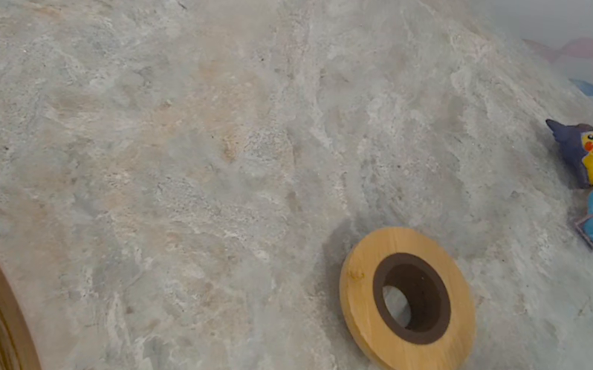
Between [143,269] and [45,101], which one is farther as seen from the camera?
[45,101]

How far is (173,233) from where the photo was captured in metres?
0.35

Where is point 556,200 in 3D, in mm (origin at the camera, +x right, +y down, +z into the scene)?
(241, 13, 500)

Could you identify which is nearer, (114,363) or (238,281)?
(114,363)

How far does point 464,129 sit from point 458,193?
0.236 ft

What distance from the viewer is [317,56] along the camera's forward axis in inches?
18.73

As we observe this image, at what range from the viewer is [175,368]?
31.1 centimetres

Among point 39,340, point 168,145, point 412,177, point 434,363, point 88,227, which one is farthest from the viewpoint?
point 412,177

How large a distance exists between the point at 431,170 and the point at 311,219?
134 mm

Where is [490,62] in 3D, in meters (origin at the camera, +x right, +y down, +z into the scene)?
(0.207, -0.125, 0.562)

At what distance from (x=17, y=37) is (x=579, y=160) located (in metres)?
0.52

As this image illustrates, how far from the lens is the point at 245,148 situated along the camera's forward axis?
40.1cm

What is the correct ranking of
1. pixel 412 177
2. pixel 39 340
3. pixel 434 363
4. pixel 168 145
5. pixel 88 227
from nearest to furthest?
1. pixel 39 340
2. pixel 88 227
3. pixel 434 363
4. pixel 168 145
5. pixel 412 177

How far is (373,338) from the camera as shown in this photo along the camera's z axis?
0.34 metres

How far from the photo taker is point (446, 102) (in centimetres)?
50.8

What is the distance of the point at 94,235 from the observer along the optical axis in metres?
0.33

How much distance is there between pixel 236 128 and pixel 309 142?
0.06 metres

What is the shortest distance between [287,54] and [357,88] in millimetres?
72

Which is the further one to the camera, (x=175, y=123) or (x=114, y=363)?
(x=175, y=123)

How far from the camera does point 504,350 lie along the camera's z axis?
40.7 centimetres

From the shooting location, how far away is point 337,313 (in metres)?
0.37

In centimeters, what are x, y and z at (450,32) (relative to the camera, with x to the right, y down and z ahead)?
(16.6, -15.8, 56.3)

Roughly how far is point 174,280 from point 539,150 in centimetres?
38.7
